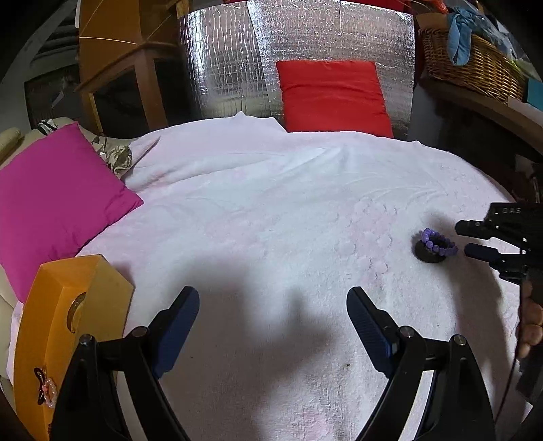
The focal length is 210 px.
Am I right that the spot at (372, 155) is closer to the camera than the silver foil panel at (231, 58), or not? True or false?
True.

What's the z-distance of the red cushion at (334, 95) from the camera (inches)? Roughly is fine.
About 24 in.

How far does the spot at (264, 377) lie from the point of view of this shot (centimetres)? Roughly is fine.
The spot at (264, 377) sits about 14 cm away.

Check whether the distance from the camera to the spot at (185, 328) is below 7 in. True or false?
True.

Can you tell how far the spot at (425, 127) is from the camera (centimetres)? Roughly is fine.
Roughly 73 cm.

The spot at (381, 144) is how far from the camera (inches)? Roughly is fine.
Somewhere near 18 in.

